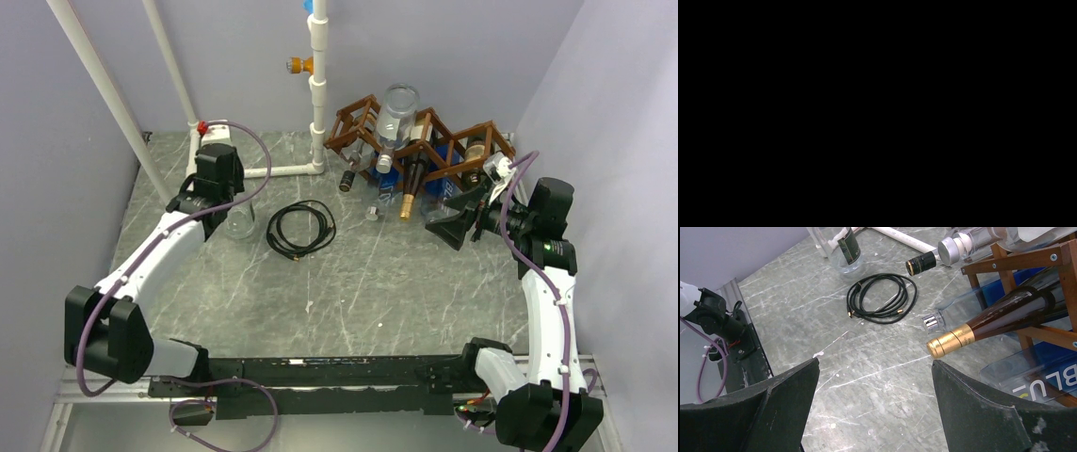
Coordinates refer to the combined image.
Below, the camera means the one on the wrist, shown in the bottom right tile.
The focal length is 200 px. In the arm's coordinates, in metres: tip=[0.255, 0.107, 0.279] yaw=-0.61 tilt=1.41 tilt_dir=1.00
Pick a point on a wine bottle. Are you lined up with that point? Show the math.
Wine bottle: pixel (1007, 313)
Where the gripper would land if it went straight down: (913, 421)
Gap right in the image: about 0.152 m
Gap up in the image: about 0.107 m
Image right, in the arm's axes = (cos(yaw), sin(yaw)) = (cos(-0.61), sin(-0.61)) = (0.820, -0.573)
Image up, in the arm's axes = (-sin(yaw), cos(yaw)) = (0.573, 0.820)
Move = gap right * image right + gap up * image up = 0.152 * (0.820, -0.573) + 0.107 * (0.573, 0.820) = (0.186, 0.001) m
New position = tip + move = (0.255, 0.107) + (0.186, 0.001) = (0.441, 0.108) m
Length of the move = sqrt(0.186^2 + 0.001^2) = 0.186 m
Lined up (within 0.02 m)? 0.186 >= 0.02, so no
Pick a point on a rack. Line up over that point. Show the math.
Rack: pixel (1017, 260)
Where the gripper would land if it went straight down: (913, 421)
Gap right in the image: about 0.171 m
Gap up in the image: about 0.164 m
Image right, in the arm's axes = (cos(yaw), sin(yaw)) = (cos(-0.61), sin(-0.61)) = (0.820, -0.573)
Image up, in the arm's axes = (-sin(yaw), cos(yaw)) = (0.573, 0.820)
Move = gap right * image right + gap up * image up = 0.171 * (0.820, -0.573) + 0.164 * (0.573, 0.820) = (0.234, 0.036) m
New position = tip + move = (0.255, 0.107) + (0.234, 0.036) = (0.489, 0.143) m
Length of the move = sqrt(0.234^2 + 0.036^2) = 0.237 m
Lined up before moving (within 0.02 m)? 0.237 >= 0.02, so no
